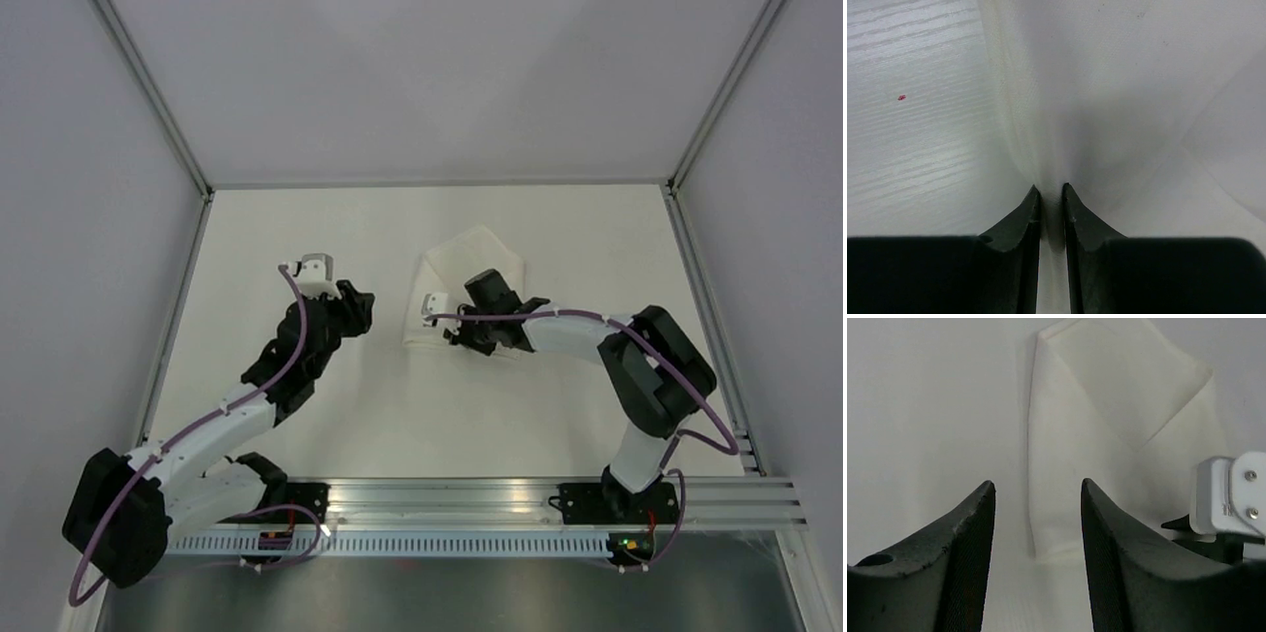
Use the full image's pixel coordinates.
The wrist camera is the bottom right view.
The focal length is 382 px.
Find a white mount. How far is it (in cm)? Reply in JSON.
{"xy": [1242, 497], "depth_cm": 19.7}
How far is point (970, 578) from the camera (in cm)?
9.4
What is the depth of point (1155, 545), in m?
0.088
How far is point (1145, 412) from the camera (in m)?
0.427
